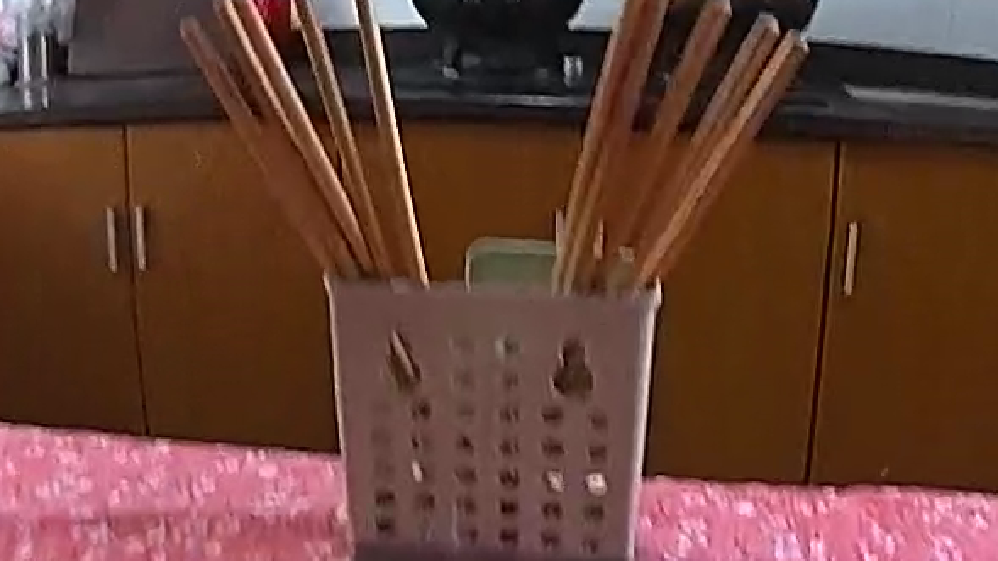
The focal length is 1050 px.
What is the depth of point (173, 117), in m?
1.529
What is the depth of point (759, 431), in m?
1.673
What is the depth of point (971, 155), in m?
1.510
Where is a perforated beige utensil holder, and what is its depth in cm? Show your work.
Position in the image: (490, 419)
Opposite edges: (341, 437), (642, 445)
Span in the image = sqrt((642 - 341)^2 + (445 - 437)^2) = 301 px
True span: about 12.7 cm
Distance = focal length * true span / span in the image = 1050 * 12.7 / 301 = 44.3 cm
